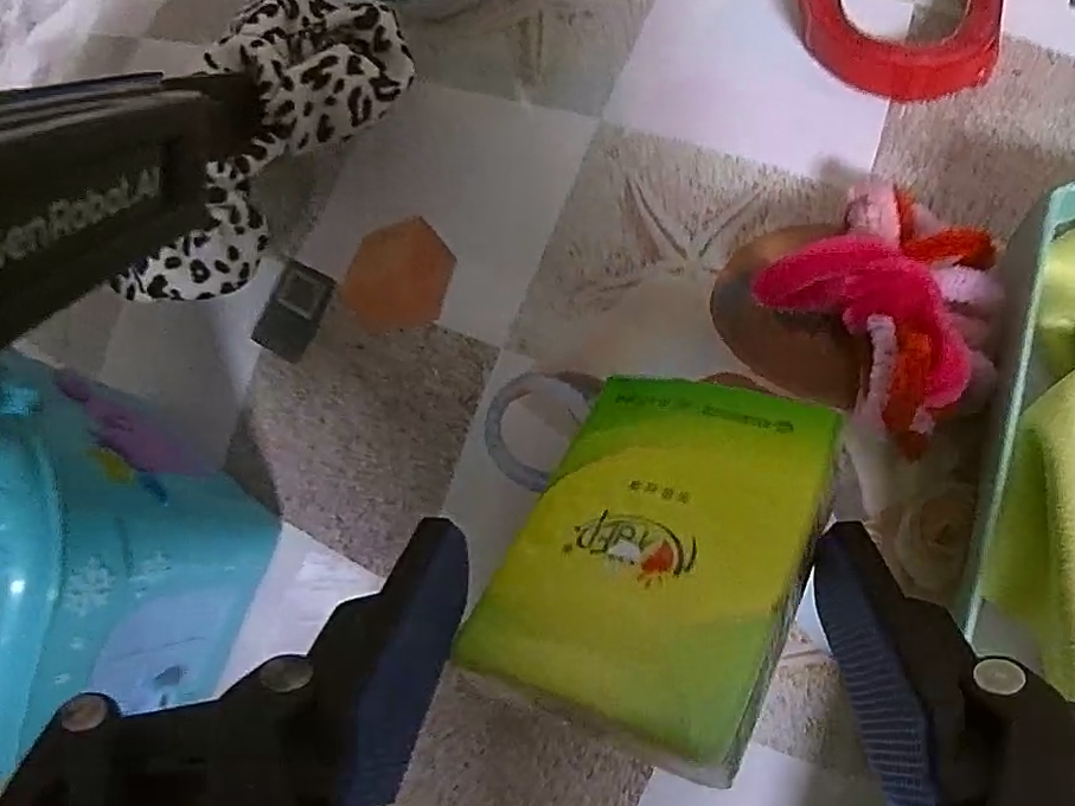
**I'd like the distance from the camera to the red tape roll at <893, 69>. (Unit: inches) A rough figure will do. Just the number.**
6

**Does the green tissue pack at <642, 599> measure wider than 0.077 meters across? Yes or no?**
no

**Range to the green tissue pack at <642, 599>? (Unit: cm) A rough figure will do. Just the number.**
10

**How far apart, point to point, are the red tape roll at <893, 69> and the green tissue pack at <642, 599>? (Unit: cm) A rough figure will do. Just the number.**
13

